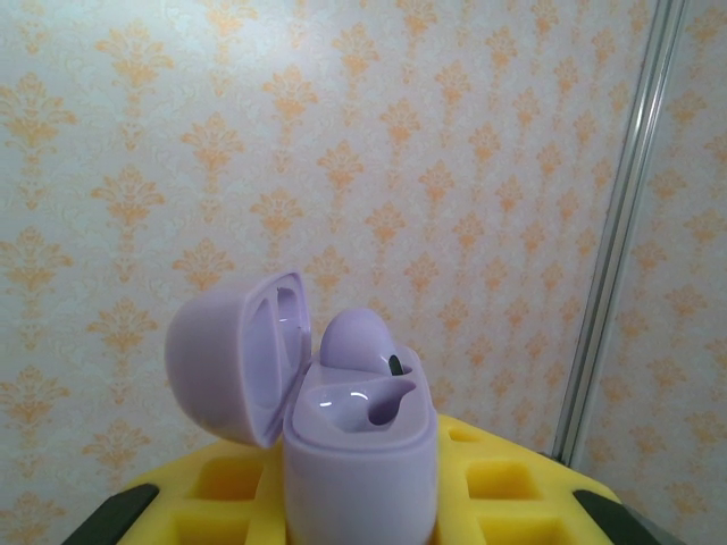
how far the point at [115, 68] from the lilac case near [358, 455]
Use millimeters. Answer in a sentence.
The real-world distance between the point at [115, 68] and the lilac case near [358, 455] is approximately 433 mm.

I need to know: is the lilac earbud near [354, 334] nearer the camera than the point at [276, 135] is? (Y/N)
Y

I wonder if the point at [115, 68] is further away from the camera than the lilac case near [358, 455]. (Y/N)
Y

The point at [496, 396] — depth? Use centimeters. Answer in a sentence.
The camera sees the point at [496, 396] at a depth of 75.0 cm.

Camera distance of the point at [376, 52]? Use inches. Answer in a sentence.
Measured from the camera, the point at [376, 52] is 19.6 in away.

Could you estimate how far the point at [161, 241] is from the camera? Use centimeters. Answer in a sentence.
Along the camera's viewing axis, the point at [161, 241] is 42.7 cm out.

